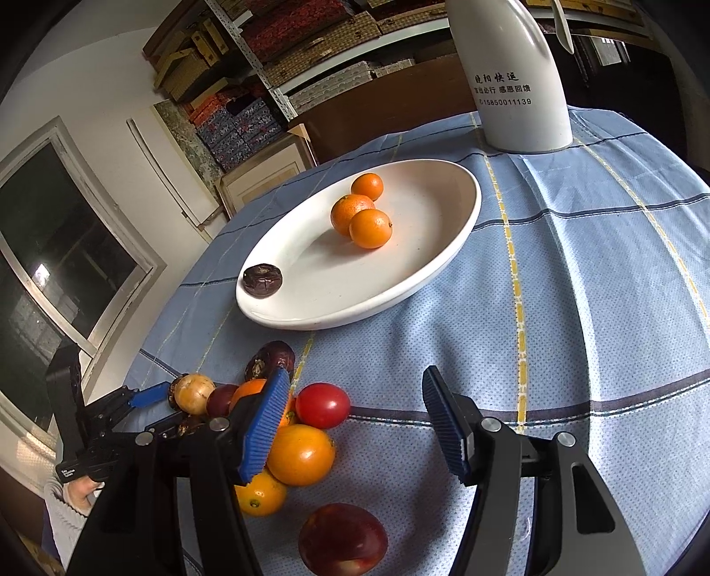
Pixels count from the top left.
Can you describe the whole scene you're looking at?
I see a table with a blue cloth, holding a white oval dish with some small orange fruits and a dark wrinkled item on it. More fruits lie near my gripper, and a tall white container stands at the back. Behind the table there are shelves stacked with boxes, and a window is on the left.
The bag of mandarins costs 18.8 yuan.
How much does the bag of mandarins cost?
18.8 yuan
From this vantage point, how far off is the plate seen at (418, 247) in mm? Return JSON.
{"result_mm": 223}
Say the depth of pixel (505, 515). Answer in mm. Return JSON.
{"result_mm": 40}
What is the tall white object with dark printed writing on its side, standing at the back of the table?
A white jug or pitcher
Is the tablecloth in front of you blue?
Yes, it's blue.
